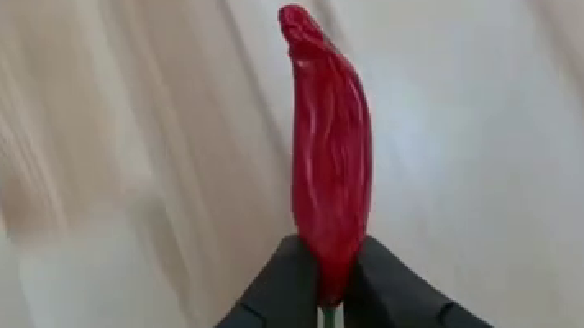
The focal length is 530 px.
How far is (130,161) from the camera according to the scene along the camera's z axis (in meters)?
0.145

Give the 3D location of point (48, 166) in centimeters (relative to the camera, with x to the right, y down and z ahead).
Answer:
(-6.8, 0.1, 14.6)

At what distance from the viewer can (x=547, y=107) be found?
0.464ft

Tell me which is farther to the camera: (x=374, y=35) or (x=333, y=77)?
(x=374, y=35)

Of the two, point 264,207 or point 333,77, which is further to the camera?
point 264,207

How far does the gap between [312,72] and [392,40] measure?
2.10 inches

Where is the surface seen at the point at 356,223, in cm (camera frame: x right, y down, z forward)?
(1.2, 1.1, 9.8)

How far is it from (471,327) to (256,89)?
0.095m

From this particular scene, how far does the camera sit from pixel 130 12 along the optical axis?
15.1 cm

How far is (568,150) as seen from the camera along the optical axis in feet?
0.458

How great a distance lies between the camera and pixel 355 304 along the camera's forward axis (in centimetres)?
8.3

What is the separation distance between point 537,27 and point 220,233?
0.334ft

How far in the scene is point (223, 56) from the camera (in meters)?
0.148

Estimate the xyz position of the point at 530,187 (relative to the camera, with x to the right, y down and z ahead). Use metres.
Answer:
(0.062, 0.006, 0.138)

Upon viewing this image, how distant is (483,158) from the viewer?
140mm

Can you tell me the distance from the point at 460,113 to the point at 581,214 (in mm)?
40

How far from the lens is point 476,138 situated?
141mm

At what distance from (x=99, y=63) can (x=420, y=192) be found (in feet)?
0.316

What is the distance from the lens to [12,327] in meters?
0.139
